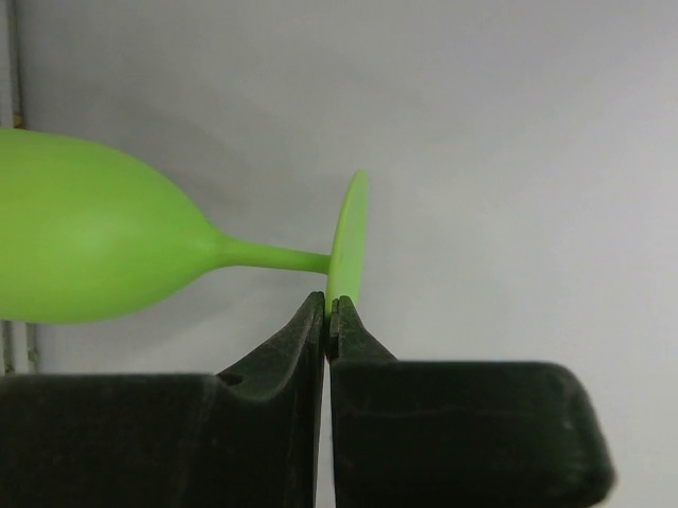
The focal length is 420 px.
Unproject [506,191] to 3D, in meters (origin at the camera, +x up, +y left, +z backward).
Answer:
(0.043, -0.115, -0.298)

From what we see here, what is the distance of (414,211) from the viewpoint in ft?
1.036

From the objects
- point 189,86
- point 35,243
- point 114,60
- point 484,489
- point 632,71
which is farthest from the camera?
point 114,60

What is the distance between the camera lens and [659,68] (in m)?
0.275

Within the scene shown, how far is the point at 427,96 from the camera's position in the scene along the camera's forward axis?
299 millimetres

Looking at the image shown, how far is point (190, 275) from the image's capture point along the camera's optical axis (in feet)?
0.558

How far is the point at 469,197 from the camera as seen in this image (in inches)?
11.98

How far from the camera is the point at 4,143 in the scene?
0.151m

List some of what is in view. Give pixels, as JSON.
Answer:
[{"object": "green wine glass", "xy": [86, 255]}]

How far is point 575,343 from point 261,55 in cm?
31.2

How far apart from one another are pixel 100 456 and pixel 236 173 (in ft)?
0.985

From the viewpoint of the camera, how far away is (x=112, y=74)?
1.184ft

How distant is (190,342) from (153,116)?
187mm

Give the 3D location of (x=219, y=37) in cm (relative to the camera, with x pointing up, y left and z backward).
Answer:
(16.2, 9.7, -31.3)

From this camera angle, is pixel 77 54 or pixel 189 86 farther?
pixel 77 54

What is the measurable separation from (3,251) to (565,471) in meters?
0.174

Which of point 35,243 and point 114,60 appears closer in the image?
point 35,243

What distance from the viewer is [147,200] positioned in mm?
158
